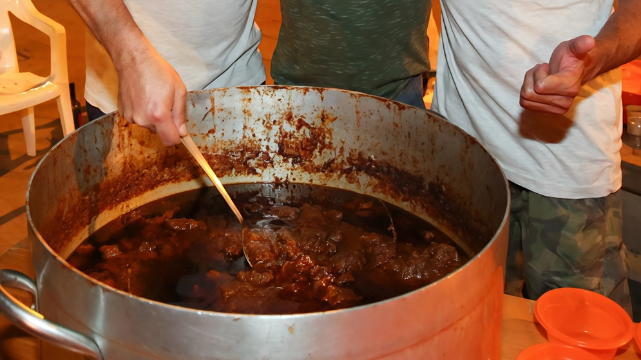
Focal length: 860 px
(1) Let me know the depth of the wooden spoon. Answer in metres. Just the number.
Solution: 1.27
